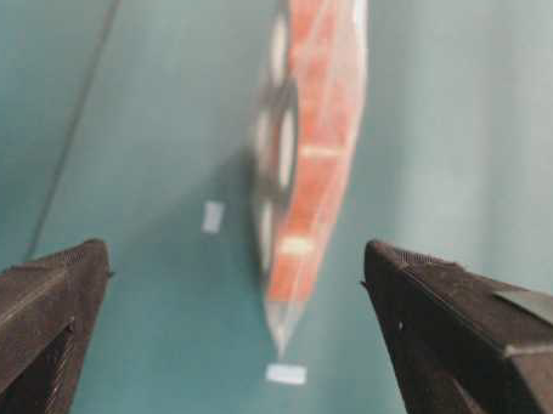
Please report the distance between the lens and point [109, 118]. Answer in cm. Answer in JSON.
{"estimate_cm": 42.1}
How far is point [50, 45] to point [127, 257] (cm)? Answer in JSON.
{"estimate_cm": 14.5}
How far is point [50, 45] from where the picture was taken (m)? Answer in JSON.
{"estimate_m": 0.443}
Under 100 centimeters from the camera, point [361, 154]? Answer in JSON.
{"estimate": true}
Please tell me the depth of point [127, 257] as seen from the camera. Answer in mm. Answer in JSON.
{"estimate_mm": 380}
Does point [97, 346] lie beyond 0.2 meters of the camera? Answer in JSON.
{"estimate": true}
